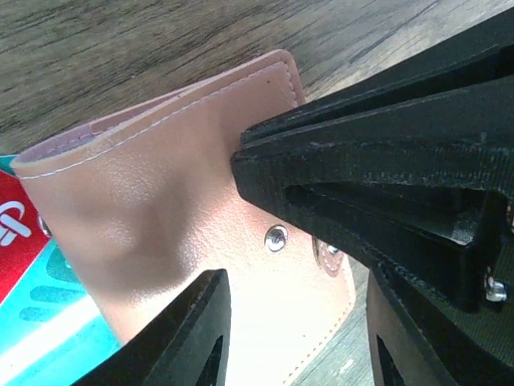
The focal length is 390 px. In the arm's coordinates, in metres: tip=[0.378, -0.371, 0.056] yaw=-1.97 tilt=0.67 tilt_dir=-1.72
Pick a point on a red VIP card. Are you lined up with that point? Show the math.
Red VIP card: at (8, 239)
Where the gripper would land if lowered straight down: (251, 253)
Gap right in the image ≈ -0.055 m
Gap up in the image ≈ 0.015 m
Image right, in the arm's axes = (cos(yaw), sin(yaw)) = (cos(-1.97), sin(-1.97)) = (-0.389, -0.921)
Image up, in the arm's axes = (-sin(yaw), cos(yaw)) = (0.921, -0.389)
Move = gap right × image right + gap up × image up = -0.055 × (-0.389, -0.921) + 0.015 × (0.921, -0.389) = (0.035, 0.045) m
Target = tip + move = (0.378, -0.371) + (0.035, 0.045) = (0.413, -0.326) m
Length of the move = √(0.035² + 0.045²) = 0.057 m
Lined up (within 0.02 m)? 0.057 ≥ 0.02, so no
